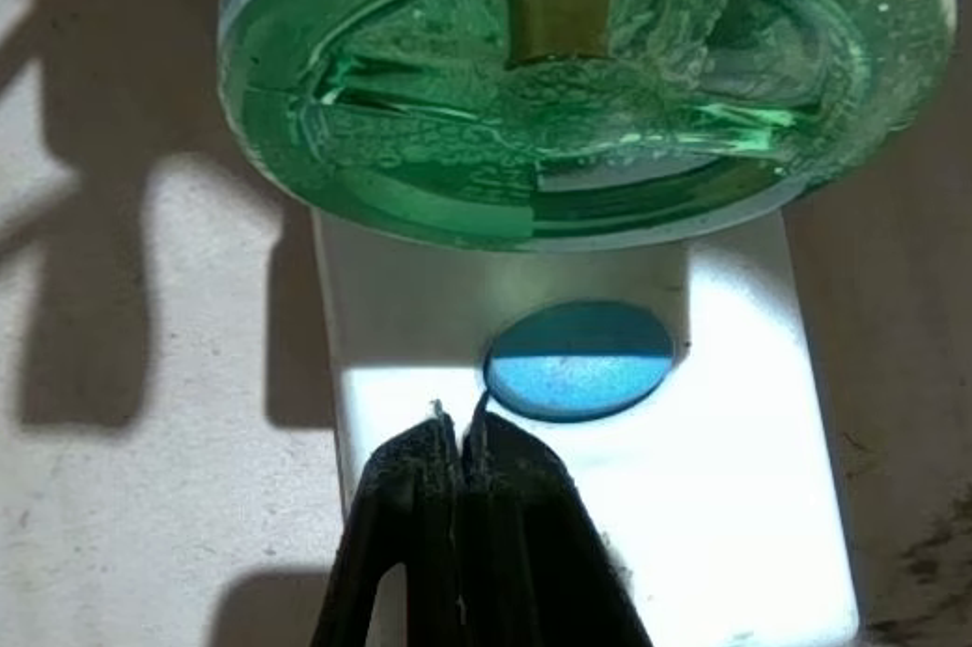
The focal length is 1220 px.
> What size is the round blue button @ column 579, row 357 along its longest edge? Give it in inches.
about 0.8 inches
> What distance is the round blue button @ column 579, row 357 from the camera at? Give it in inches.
about 5.3 inches
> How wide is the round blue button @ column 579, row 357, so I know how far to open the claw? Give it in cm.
about 1.3 centimetres
